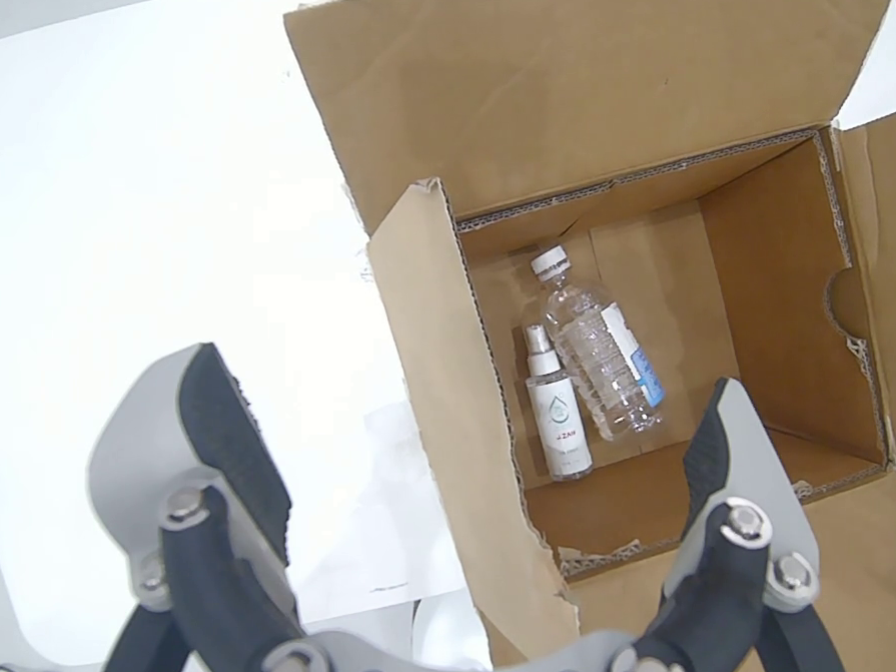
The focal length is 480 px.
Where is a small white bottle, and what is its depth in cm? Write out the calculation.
Pixel: (549, 386)
Edges: (533, 323), (574, 479)
Apparent size = √((574 - 533)² + (479 - 323)²) = 161 px
True size ≈ 14.0 cm
Depth = focal length · true size / apparent size = 480 · 14.0 / 161 = 41.7 cm
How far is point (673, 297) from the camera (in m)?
0.451
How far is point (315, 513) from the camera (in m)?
0.447
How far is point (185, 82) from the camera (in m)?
0.413
